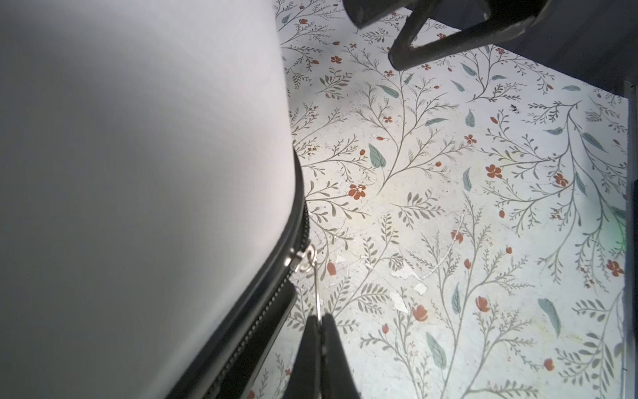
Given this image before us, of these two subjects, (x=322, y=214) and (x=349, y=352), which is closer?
(x=349, y=352)

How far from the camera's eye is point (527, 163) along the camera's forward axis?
0.265 m

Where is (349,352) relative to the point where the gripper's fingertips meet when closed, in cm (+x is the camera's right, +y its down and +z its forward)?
(2.4, 5.8, 7.6)

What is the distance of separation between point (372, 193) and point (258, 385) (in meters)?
0.178

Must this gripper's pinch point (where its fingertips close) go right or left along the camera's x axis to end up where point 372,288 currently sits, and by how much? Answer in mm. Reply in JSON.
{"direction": "right", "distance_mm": 47}

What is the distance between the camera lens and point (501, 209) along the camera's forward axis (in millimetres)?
235

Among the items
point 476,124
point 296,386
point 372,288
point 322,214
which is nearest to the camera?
point 296,386

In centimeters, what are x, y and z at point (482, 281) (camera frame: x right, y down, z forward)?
(14.7, 6.8, 20.1)

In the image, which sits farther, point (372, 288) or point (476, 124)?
point (476, 124)

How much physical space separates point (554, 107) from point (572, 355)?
0.300m

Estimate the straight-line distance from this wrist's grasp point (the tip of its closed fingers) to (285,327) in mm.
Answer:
95

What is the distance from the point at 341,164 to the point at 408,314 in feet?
0.485

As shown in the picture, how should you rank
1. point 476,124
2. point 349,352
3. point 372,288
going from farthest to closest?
point 476,124 → point 372,288 → point 349,352

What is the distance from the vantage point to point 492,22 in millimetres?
135

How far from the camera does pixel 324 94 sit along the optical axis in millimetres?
295

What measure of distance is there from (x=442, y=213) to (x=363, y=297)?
0.379ft

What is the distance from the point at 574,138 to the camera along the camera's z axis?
288mm

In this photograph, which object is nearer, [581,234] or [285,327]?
[285,327]

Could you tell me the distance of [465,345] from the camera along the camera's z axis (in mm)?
178

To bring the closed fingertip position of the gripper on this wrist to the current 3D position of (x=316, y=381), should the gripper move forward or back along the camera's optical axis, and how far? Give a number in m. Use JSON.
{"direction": "back", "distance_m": 0.031}

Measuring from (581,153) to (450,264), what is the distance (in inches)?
9.53

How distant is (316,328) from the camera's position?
8.3cm

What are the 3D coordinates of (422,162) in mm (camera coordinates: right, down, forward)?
(117, -40, 256)

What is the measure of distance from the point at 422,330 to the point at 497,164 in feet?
0.663

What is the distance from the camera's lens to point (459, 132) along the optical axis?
0.921 feet

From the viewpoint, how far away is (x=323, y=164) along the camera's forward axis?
9.68 inches

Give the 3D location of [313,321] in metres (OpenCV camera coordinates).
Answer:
(-0.002, 0.044, 0.086)
